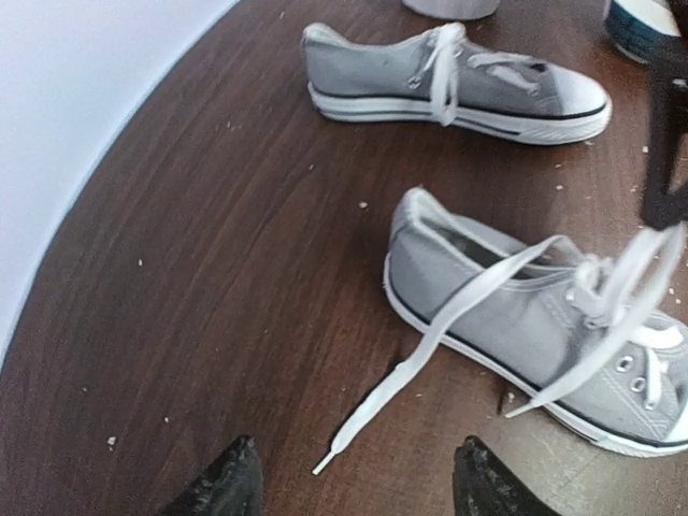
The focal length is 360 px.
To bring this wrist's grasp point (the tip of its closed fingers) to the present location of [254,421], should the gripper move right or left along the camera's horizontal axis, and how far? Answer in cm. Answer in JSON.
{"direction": "left", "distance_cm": 6.1}

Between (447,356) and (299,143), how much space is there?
0.644 feet

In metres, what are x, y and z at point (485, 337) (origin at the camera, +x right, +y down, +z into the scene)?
(0.066, 0.034, 0.170)

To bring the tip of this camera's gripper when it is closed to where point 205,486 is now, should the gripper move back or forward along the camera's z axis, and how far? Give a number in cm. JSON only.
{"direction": "back", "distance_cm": 2.8}

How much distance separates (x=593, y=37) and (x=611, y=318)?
405 millimetres

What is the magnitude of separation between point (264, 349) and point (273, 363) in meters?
0.011

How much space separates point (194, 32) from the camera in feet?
1.221

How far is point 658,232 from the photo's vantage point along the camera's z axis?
4.44 inches

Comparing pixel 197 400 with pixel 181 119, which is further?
pixel 181 119

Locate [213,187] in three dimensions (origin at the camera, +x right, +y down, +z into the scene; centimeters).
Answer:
(-11.2, -6.5, 27.1)

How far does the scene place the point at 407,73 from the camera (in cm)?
23.0

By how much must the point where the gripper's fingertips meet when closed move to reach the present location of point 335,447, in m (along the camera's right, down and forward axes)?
(-0.011, 0.050, 0.098)

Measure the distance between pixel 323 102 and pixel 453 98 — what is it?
0.102m

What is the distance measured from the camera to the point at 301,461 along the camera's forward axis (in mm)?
190

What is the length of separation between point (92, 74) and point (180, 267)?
261mm

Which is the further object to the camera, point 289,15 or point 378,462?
point 289,15

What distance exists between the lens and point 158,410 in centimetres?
20.8

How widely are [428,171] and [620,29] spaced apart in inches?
12.54

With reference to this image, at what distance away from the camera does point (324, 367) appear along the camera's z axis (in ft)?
0.692

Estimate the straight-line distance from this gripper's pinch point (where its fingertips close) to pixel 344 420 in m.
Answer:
0.111

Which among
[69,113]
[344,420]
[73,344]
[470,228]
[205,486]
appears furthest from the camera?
[69,113]

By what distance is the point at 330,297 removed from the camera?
22.7 cm

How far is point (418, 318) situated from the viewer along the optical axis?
0.192m

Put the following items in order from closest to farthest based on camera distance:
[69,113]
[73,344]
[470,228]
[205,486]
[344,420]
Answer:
1. [205,486]
2. [470,228]
3. [344,420]
4. [73,344]
5. [69,113]

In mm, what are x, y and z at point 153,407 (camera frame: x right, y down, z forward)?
(-137, 95, 209)

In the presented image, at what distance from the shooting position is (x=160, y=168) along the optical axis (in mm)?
288

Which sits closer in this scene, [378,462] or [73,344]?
[378,462]
